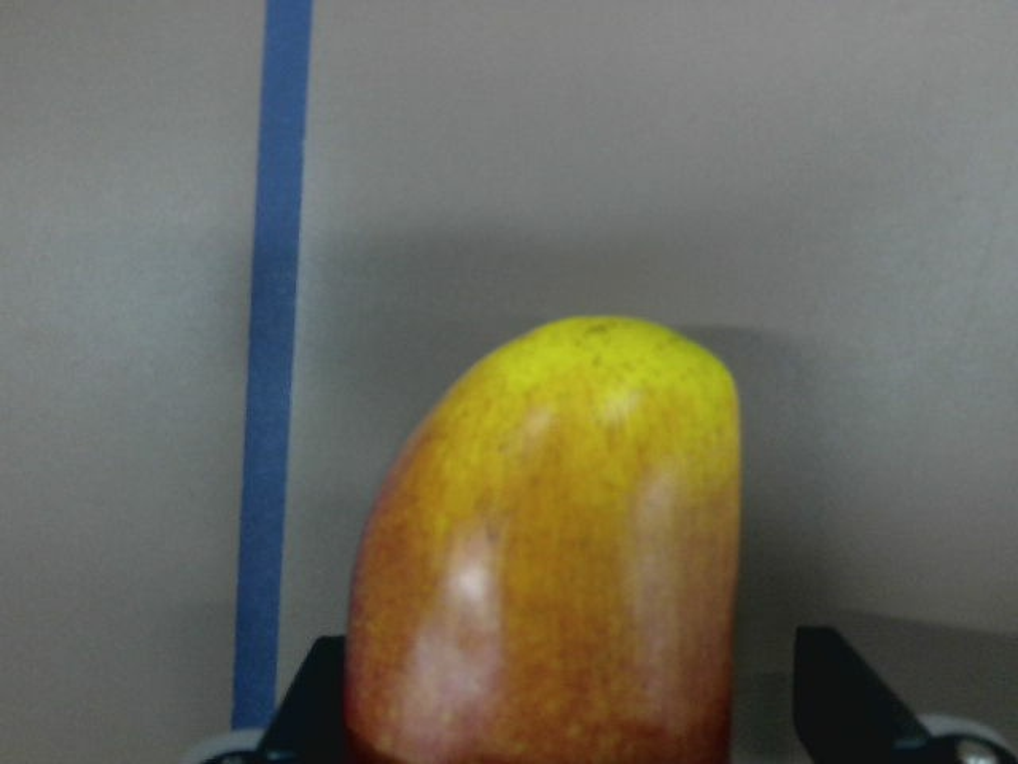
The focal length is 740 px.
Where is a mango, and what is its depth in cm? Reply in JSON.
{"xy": [557, 557], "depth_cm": 10.1}
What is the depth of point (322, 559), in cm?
16.1
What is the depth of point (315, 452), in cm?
15.9
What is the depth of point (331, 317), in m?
0.157
